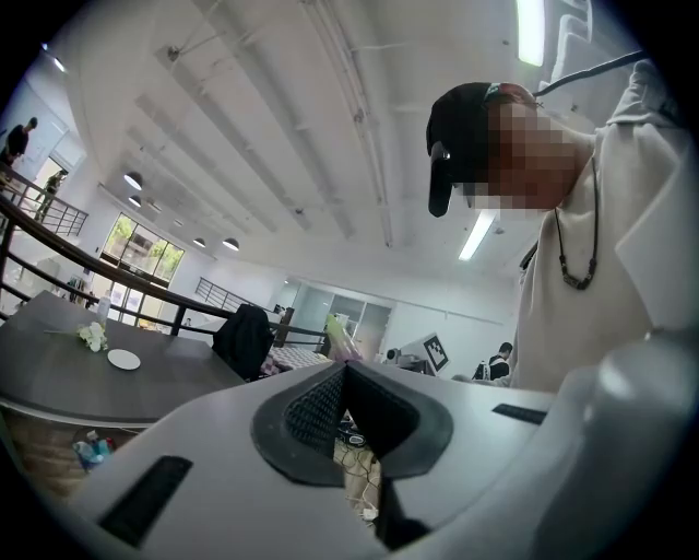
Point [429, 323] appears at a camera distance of 3.03 m.
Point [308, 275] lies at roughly 4.53 m from the camera.
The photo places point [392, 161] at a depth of 1.86 m.
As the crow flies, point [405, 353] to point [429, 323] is 3.25 m.
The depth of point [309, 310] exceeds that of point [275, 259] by 0.82 m.
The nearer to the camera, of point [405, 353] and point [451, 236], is point [405, 353].
